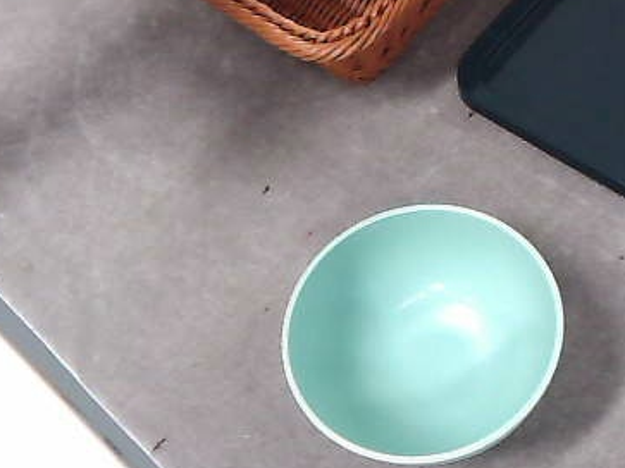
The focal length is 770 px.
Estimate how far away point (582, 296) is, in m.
0.374
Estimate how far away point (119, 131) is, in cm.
50.4
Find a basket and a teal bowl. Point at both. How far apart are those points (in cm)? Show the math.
Basket: pixel (350, 28), depth ≈ 39.4 cm
Teal bowl: pixel (422, 324), depth ≈ 38.4 cm
Difference in the image plane ≈ 15.4 cm
Depth difference = 39.4 − 38.4 = 1.0 cm
Distance = √(difference in the image plane² + depth difference²) = √(15.4² + 1.0²) = 15.4 cm
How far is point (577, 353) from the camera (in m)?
0.365
